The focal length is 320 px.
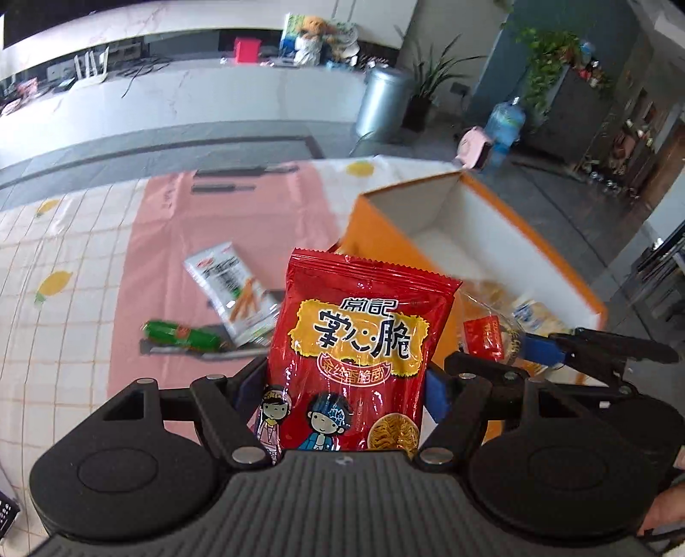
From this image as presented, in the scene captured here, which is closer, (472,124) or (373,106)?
(373,106)

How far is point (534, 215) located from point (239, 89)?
1758mm

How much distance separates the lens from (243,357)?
30.1 centimetres

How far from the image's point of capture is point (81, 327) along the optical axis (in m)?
0.264

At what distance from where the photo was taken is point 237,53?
1266mm

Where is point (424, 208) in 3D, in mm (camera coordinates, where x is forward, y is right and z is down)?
(437, 114, -112)

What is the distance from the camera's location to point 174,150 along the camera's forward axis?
46.53 inches

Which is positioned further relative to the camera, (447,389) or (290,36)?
(290,36)

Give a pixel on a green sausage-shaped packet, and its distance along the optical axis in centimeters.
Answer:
[180,334], 27.6 centimeters

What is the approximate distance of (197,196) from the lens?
0.423m

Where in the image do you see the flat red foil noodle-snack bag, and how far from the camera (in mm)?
(364, 338), 130 mm

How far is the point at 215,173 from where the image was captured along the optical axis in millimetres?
469

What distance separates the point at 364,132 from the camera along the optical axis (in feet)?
5.292

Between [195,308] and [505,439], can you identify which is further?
[195,308]

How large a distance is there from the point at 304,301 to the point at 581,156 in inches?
150.70

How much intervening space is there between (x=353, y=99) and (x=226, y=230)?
153.5 cm

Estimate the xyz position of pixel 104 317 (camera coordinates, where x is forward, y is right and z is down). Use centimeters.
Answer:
(28.1, -26.6, 3.4)

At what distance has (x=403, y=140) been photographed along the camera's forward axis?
172.4 cm
